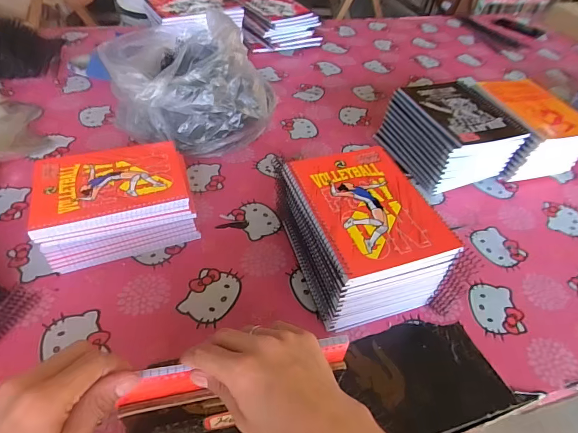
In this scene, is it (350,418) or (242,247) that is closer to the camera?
(350,418)

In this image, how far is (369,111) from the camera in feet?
2.895

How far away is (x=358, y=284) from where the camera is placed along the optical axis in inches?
15.39

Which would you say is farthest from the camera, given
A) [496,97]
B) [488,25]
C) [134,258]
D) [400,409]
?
[488,25]

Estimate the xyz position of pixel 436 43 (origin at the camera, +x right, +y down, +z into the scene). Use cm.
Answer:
(49.9, -58.6, 123.4)

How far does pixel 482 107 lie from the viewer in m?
0.693

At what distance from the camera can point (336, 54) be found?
1.110 meters

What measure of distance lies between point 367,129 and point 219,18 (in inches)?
14.92

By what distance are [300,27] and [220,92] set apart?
57.6 cm

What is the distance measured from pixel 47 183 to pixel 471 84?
2.589ft

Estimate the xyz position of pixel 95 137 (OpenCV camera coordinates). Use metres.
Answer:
(-0.392, -0.159, 0.740)

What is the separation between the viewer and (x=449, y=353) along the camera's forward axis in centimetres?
48.0

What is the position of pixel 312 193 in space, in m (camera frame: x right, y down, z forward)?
(0.030, -0.030, 0.461)

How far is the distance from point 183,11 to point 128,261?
25.17 inches

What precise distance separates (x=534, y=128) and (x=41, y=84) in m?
1.052

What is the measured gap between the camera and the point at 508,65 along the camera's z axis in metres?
1.114

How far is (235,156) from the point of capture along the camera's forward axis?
0.718 metres

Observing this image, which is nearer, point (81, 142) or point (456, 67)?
point (81, 142)

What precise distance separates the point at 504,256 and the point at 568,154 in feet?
0.849

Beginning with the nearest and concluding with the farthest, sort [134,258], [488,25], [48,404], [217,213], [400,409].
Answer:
[48,404] → [400,409] → [134,258] → [217,213] → [488,25]

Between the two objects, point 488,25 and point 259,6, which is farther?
point 488,25

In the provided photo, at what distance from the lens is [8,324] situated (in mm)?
455

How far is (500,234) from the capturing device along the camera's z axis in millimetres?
622
